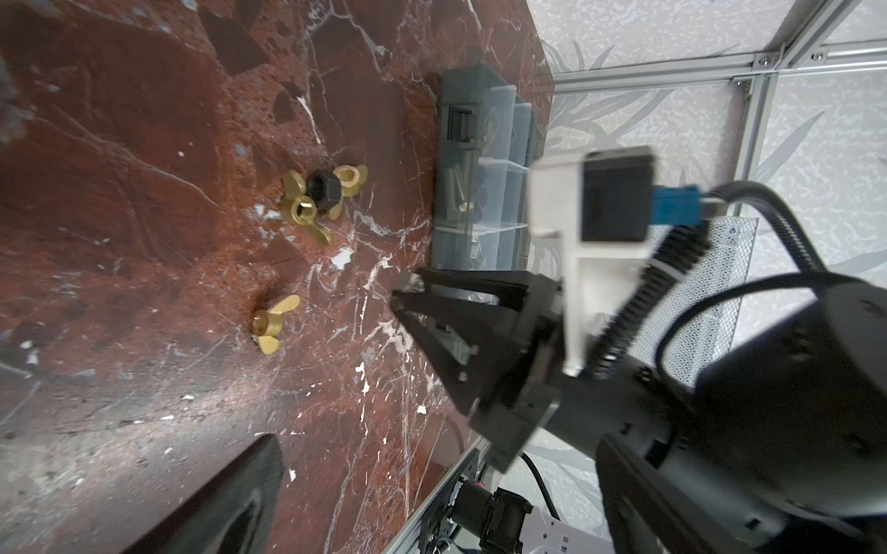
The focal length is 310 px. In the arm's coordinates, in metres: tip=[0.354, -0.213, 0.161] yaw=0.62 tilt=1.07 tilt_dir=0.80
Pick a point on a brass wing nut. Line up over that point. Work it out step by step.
Brass wing nut: pixel (266, 326)
Spot straight below the gripper: (197, 335)
Gap right in the picture: about 0.029 m
Gap up in the picture: about -0.005 m (measured parallel to the ground, though from here the point appears above the landing spot)
Picture right, in the arm's axes = (cos(yaw), sin(yaw)) = (cos(0.62), sin(0.62)) = (0.814, 0.581)
Picture up, in the arm's axes = (-sin(yaw), cos(yaw)) = (-0.581, 0.814)
Move = gap right * picture right + gap up * picture up = 0.029 * (0.814, 0.581) + (-0.005) * (-0.581, 0.814) = (0.027, 0.013) m
New position = tip + move = (0.354, -0.213) + (0.027, 0.013) = (0.381, -0.200) m
Distance to move = sqrt(0.027^2 + 0.013^2) = 0.030 m
Already lined up (within 0.02 m)? 0.030 >= 0.02, so no
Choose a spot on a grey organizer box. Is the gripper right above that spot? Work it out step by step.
Grey organizer box: pixel (476, 106)
Spot straight below the gripper: (197, 335)
Gap right in the picture: about 0.233 m
Gap up in the picture: about 0.129 m
Picture right, in the arm's axes = (cos(yaw), sin(yaw)) = (cos(0.62), sin(0.62)) = (0.814, 0.581)
Picture up, in the arm's axes = (-sin(yaw), cos(yaw)) = (-0.581, 0.814)
Move = gap right * picture right + gap up * picture up = 0.233 * (0.814, 0.581) + 0.129 * (-0.581, 0.814) = (0.115, 0.240) m
New position = tip + move = (0.354, -0.213) + (0.115, 0.240) = (0.469, 0.027) m
Distance to move = sqrt(0.115^2 + 0.240^2) = 0.266 m
Lined up (within 0.02 m)? 0.266 >= 0.02, so no
